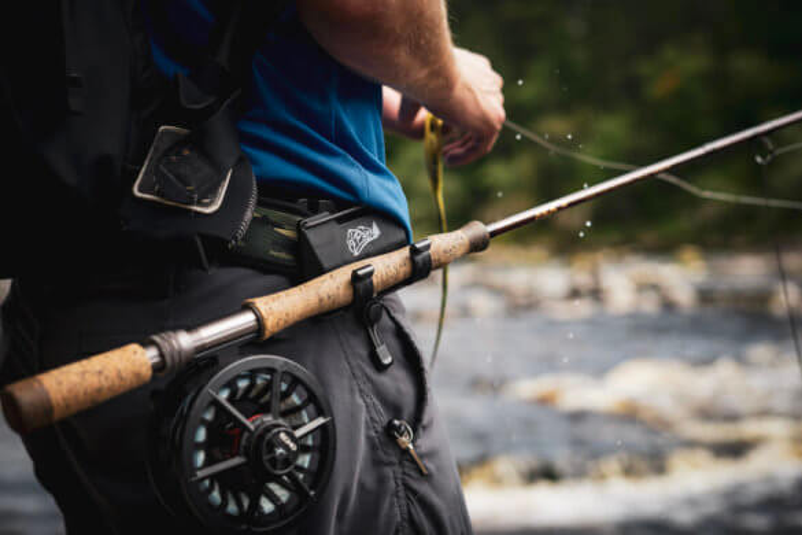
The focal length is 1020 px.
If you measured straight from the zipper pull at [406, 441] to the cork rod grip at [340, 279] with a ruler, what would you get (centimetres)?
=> About 18.3 cm apart.
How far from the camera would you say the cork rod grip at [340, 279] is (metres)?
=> Its depth is about 1.044 m.
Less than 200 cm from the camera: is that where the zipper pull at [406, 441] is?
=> Yep
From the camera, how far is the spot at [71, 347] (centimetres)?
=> Its depth is about 98.1 cm.
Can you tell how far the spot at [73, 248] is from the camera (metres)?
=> Its depth is about 0.957 m.
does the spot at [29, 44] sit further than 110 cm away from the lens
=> Nope
